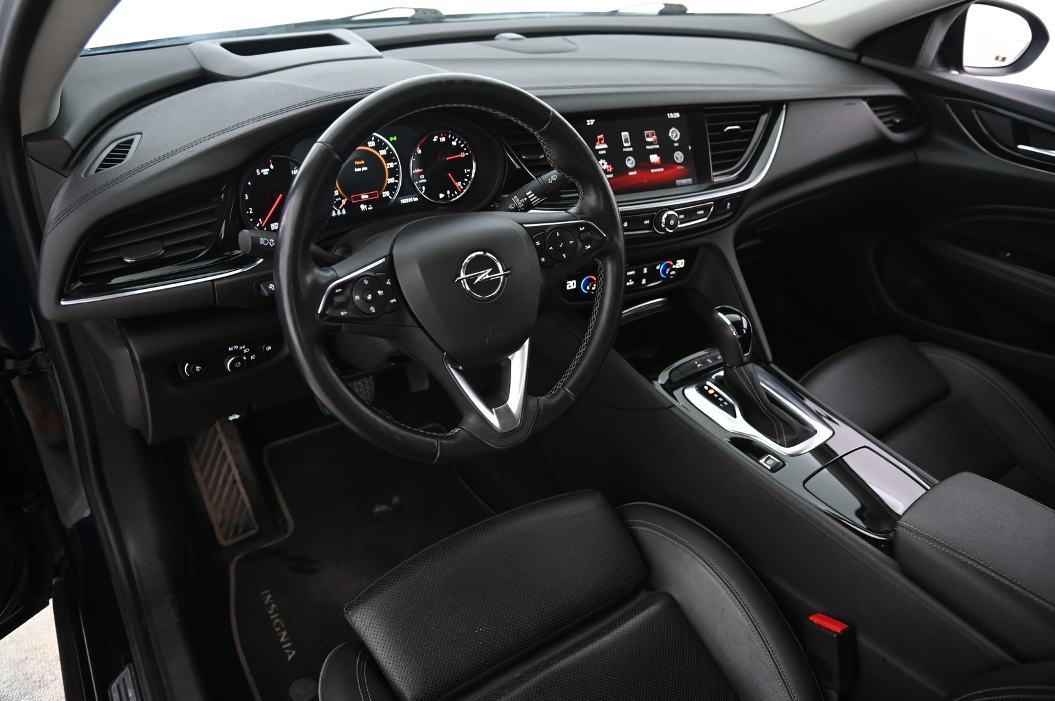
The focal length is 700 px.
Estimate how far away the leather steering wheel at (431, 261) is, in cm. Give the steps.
Edges: (448, 73), (448, 462)
Physical size ≈ 38.7 cm
Size in the image = 462 − 73 = 389 px
Depth = focal length × physical size / size in the image = 700 × 38.7 / 389 = 69.6 cm
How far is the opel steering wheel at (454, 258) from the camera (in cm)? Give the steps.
Edges: (449, 72), (449, 461)
Physical size ≈ 38.7 cm
Size in the image = 461 − 72 = 389 px
Depth = focal length × physical size / size in the image = 700 × 38.7 / 389 = 69.6 cm
